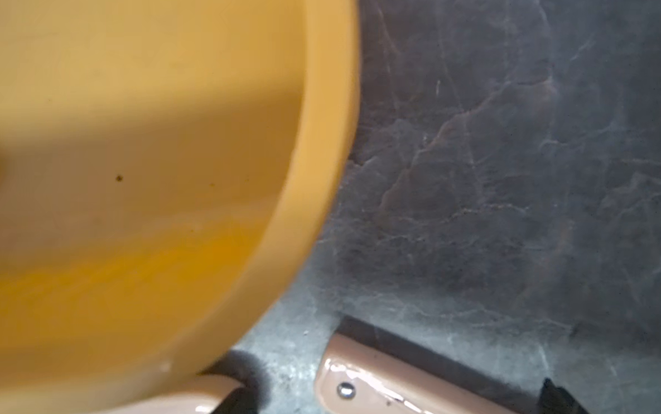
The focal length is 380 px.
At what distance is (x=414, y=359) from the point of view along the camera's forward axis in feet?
0.39

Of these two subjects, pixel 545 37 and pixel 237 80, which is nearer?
pixel 545 37

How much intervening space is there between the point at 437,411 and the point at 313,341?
0.145 feet

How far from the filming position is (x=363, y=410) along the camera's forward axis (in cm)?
11.9

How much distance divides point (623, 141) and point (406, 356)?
0.288ft

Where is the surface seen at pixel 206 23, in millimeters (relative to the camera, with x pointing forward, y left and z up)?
(116, 35, 50)

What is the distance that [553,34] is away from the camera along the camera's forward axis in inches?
3.69

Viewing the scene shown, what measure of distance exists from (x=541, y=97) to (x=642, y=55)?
0.03 m

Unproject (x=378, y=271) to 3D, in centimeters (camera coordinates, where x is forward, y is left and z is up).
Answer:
(11.6, -1.6, -1.8)

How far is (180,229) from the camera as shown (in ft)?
0.42

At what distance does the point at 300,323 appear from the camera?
0.13 m

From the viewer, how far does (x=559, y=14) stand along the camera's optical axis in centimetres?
9.3

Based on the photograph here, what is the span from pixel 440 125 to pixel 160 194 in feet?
0.29

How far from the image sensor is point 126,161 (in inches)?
5.08

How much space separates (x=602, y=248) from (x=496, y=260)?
0.03 meters

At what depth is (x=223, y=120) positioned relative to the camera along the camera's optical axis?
0.12 m

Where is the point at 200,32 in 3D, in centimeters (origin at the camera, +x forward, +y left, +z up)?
(11.7, 3.7, 4.8)

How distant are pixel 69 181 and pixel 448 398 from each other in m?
0.14

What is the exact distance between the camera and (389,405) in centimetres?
11.7

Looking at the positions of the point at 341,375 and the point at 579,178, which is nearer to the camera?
the point at 579,178
